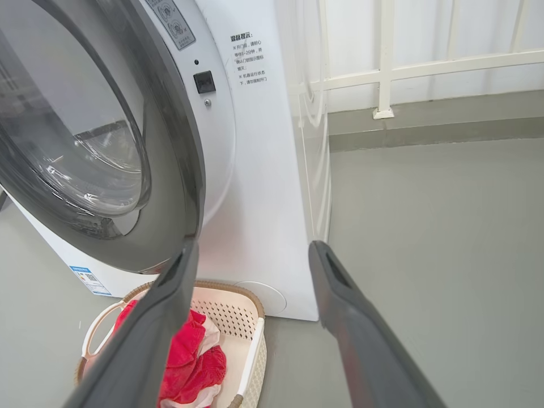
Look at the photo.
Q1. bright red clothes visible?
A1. Yes.

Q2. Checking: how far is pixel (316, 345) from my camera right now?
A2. Around 53.6 centimetres.

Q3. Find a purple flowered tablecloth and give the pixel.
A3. There isn't a purple flowered tablecloth in this view.

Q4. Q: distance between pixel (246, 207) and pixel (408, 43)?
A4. Around 102.5 centimetres.

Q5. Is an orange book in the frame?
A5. No.

